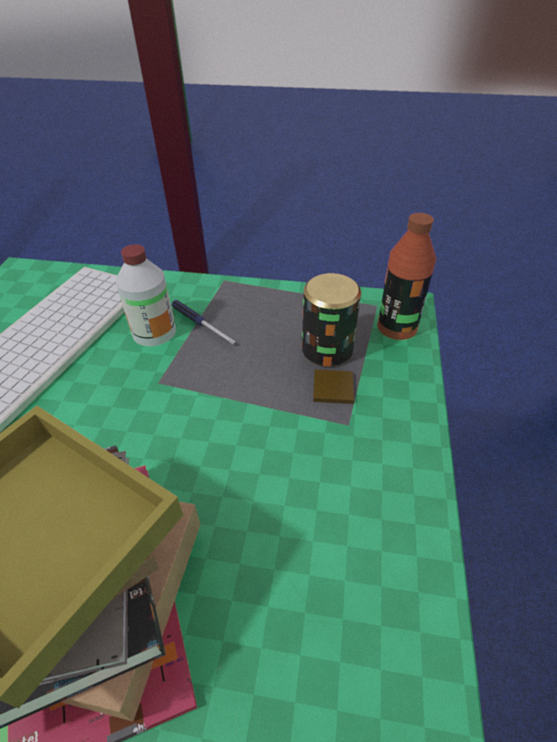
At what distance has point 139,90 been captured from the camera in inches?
171.53

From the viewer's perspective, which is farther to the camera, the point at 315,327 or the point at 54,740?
the point at 315,327

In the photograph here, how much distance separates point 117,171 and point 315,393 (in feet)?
10.003

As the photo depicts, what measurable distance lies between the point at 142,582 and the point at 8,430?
17.1 centimetres

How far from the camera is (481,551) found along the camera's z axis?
130.5 centimetres

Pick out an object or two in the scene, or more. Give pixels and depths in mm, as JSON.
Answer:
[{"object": "can", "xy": [330, 319], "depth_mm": 593}, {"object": "keyboard", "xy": [54, 337], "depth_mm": 686}]

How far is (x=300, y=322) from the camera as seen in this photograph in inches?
28.64

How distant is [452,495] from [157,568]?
12.81 inches

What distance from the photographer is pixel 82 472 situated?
40.0 centimetres

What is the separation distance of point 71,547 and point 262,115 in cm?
414.1

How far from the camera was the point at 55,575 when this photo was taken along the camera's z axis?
340 mm

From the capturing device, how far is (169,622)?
0.420m

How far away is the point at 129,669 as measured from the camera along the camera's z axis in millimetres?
356

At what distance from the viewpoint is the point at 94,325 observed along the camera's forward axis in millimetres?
705

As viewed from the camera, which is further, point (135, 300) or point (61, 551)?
point (135, 300)

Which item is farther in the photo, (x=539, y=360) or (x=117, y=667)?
(x=539, y=360)

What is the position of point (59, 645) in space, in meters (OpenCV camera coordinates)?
(-0.139, 0.175, 0.298)

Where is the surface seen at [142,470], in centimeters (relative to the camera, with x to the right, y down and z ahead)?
(-15.4, 11.3, 53.0)
